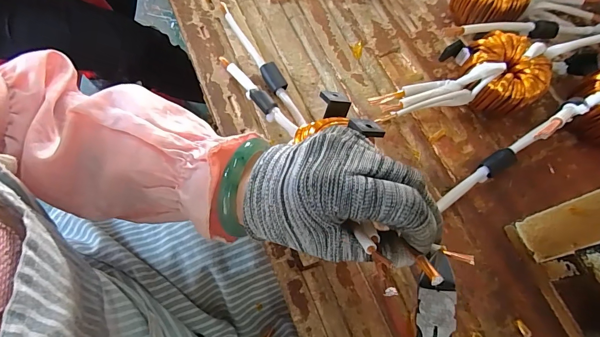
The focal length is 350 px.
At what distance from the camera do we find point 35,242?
18.2cm

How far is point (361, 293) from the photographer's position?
0.893ft

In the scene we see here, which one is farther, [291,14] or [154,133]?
[291,14]

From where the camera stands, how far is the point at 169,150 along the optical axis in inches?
9.12

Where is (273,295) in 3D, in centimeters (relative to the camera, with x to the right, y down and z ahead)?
(-3.1, 14.7, 40.4)

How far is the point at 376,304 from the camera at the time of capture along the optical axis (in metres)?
0.271

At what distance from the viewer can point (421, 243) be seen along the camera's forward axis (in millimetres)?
178

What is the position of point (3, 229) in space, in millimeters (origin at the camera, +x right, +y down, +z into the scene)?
(-153, 32, 180)

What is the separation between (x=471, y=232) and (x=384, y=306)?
9.8cm

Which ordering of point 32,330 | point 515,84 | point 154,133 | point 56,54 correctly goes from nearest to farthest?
point 32,330, point 154,133, point 56,54, point 515,84

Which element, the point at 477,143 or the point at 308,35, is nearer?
the point at 477,143

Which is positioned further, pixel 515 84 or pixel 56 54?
pixel 515 84

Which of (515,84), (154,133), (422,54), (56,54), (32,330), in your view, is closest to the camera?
(32,330)

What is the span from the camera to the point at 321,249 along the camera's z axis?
195 mm

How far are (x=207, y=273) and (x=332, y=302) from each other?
6.61 inches

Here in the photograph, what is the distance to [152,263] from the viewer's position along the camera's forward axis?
0.385m

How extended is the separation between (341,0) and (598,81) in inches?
10.33

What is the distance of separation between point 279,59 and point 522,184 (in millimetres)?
263

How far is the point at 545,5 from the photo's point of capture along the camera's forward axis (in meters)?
0.356

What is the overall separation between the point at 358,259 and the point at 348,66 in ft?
0.761

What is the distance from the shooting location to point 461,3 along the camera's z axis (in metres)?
0.366

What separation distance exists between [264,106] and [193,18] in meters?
0.163

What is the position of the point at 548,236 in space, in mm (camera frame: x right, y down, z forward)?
(196, 54, 275)
